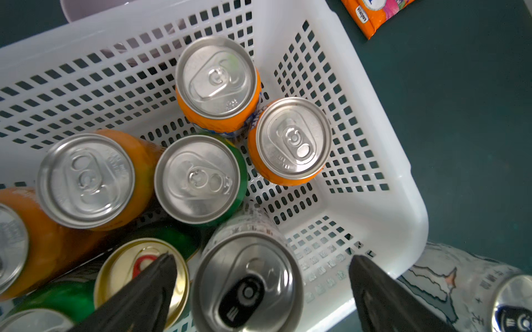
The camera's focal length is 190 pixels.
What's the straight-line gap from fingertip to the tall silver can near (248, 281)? 0.4 in.
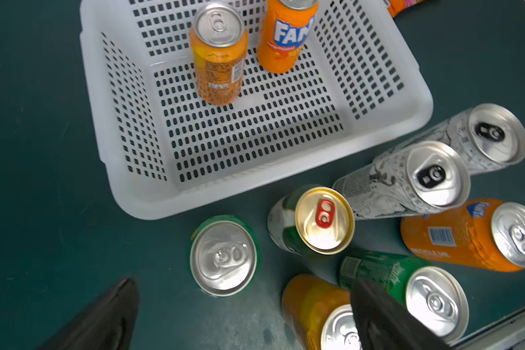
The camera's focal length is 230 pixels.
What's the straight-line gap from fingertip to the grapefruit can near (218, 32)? 9.1 in.
